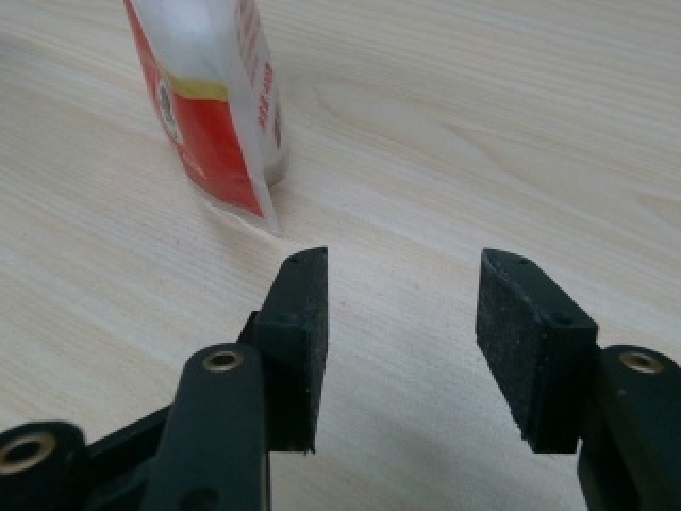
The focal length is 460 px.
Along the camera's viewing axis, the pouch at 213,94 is 13.0 cm out.
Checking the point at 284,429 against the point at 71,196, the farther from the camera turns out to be the point at 71,196.
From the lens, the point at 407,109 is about 21.8 cm away.
